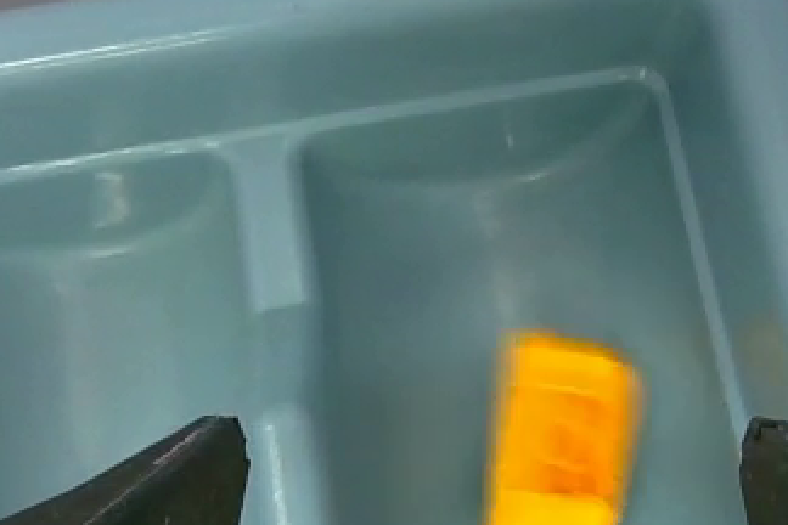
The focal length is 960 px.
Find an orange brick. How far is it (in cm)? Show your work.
Location: (560, 443)
Endpoints: (489, 436), (634, 454)
Size in the image = √((634 − 489)² + (454 − 436)²) = 146 px
Real size ≈ 4.2 cm
Depth = focal length × real size / size in the image = 960 × 4.2 / 146 = 27.6 cm
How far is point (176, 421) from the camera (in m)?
0.290
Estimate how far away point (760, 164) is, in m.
0.229
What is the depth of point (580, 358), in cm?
27.8
